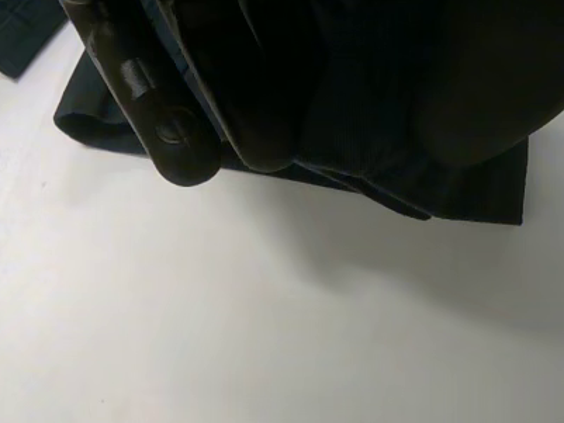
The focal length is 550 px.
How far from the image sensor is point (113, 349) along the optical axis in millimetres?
211

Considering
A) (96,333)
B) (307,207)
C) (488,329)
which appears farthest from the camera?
(96,333)

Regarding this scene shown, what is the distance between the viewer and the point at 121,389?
203 millimetres

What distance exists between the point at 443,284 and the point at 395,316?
0.63 inches

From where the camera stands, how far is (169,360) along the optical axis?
19.4 cm

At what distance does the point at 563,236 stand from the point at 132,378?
14.9cm

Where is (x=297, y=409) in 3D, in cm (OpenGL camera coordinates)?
(0.5, -5.6, -16.0)

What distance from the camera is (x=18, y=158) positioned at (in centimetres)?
29.1

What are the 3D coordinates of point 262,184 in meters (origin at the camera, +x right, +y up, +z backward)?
(-0.006, 0.009, -0.192)

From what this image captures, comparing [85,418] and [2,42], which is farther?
[2,42]

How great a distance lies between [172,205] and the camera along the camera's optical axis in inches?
8.48

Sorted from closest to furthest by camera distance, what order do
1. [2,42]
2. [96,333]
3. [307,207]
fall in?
[307,207] < [96,333] < [2,42]

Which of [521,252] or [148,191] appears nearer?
[521,252]

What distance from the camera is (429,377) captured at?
0.140m

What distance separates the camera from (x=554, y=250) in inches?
5.14

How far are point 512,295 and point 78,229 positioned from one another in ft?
0.597

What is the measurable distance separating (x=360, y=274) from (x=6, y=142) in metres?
0.228

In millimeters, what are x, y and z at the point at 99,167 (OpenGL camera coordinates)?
(-80, 19, -250)

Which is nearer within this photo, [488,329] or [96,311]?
[488,329]

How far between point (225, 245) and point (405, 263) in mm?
68

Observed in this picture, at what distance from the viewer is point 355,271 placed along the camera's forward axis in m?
0.161

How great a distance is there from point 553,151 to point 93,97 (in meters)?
0.194

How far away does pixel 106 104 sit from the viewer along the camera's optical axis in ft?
0.817
